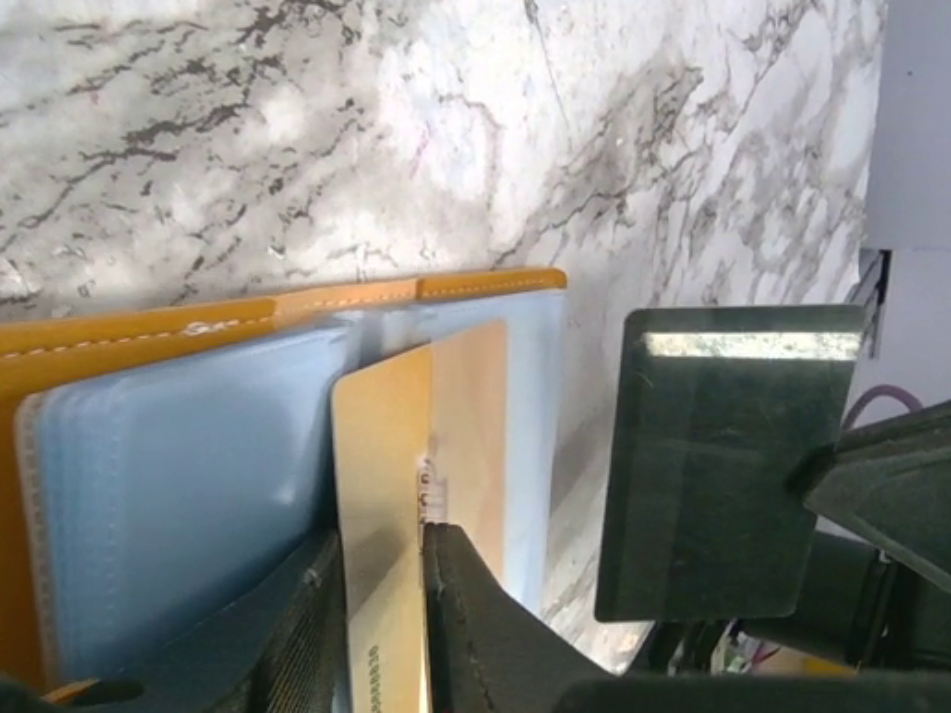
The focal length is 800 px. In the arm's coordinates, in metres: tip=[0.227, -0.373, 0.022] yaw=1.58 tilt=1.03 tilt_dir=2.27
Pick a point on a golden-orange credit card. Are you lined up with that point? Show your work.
Golden-orange credit card: at (385, 431)
Going straight down, the gripper lands at: (382, 540)
Offset right in the picture ≈ -0.001 m
Offset up in the picture ≈ 0.022 m
Picture right, in the arm's axes = (cos(yaw), sin(yaw)) = (cos(1.58), sin(1.58)) = (-0.009, 1.000)
Picture up, in the arm's axes = (-sin(yaw), cos(yaw)) = (-1.000, -0.009)
Move = offset right × picture right + offset up × picture up = -0.001 × (-0.009, 1.000) + 0.022 × (-1.000, -0.009) = (-0.022, -0.001) m
Goal = tip + move = (0.227, -0.373) + (-0.022, -0.001) = (0.205, -0.374) m
Distance to move = √((-0.022)² + (-0.001)²) = 0.022 m
Lined up (within 0.02 m)? 0.022 ≥ 0.02, so no
